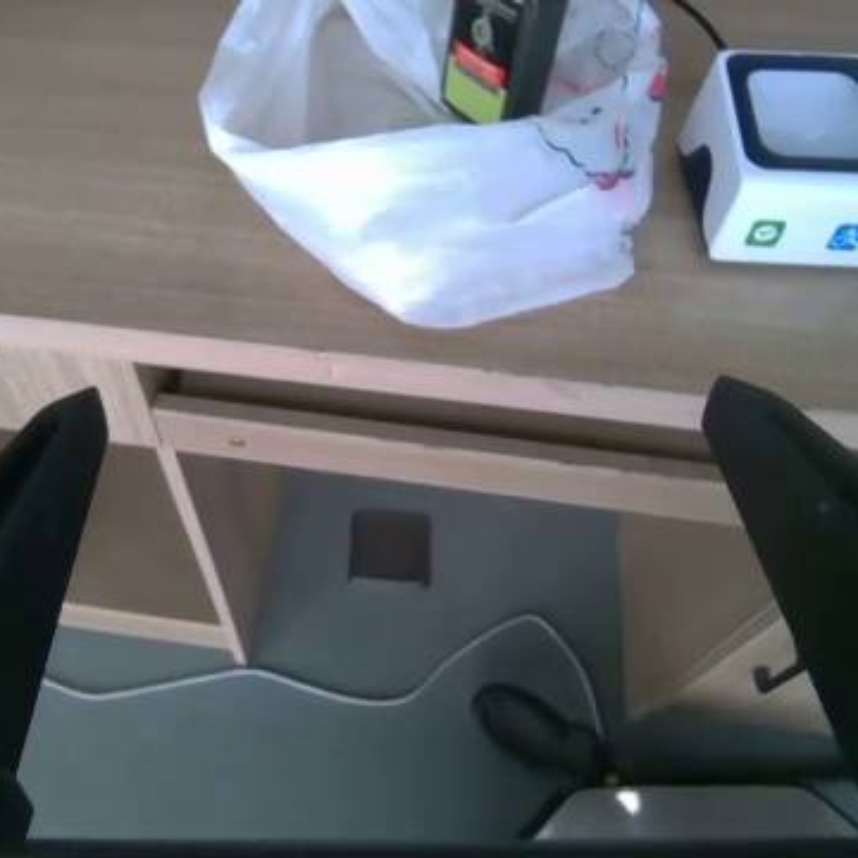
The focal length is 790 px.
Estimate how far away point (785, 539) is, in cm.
10.7
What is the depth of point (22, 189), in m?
0.483
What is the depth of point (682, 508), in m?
0.527
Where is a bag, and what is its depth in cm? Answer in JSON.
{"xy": [449, 203], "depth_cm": 37.6}
